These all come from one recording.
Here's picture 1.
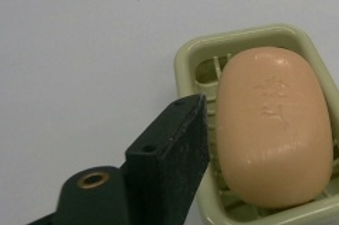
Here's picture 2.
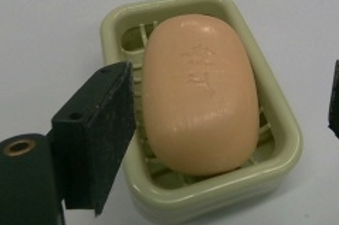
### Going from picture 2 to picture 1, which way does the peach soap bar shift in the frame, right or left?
right

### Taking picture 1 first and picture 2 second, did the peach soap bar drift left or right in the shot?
left

